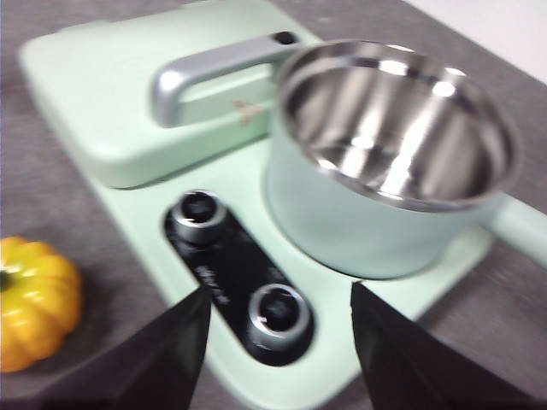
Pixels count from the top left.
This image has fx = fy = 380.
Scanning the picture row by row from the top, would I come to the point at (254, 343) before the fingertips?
No.

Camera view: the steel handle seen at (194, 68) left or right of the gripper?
Left.

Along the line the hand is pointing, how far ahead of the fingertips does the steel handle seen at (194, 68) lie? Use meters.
0.175 m.

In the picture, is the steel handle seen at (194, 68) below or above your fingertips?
Above.

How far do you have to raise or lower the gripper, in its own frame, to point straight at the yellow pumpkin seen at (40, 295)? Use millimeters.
64 mm down.

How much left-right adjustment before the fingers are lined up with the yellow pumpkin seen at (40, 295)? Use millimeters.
146 mm left.

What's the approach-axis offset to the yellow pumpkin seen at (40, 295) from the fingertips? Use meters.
0.095 m.

